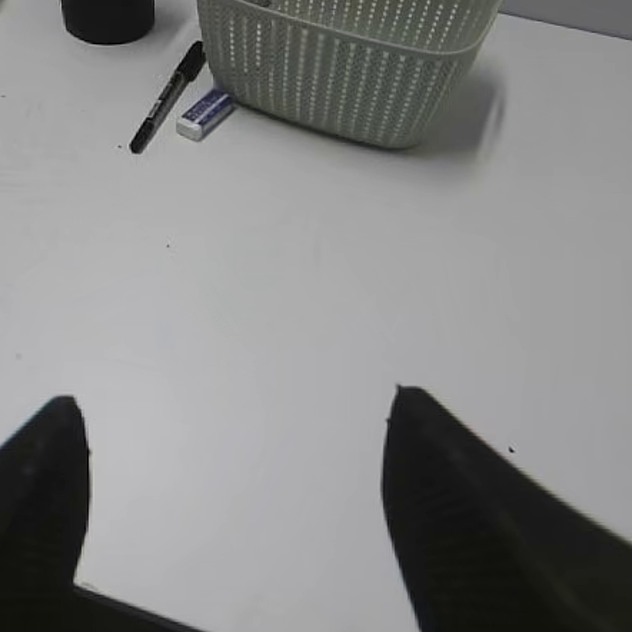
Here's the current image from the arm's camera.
Prompt: So in this shot, is the basket located at column 361, row 62 right or left of the eraser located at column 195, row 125?
Response: Right.

Prompt: Moving the gripper 630 mm ahead, are its fingertips left short of the basket located at column 361, row 62?
Response: No.

Prompt: If the gripper were moved 300 mm forward, would its fingertips pass beyond the eraser?
Response: No.

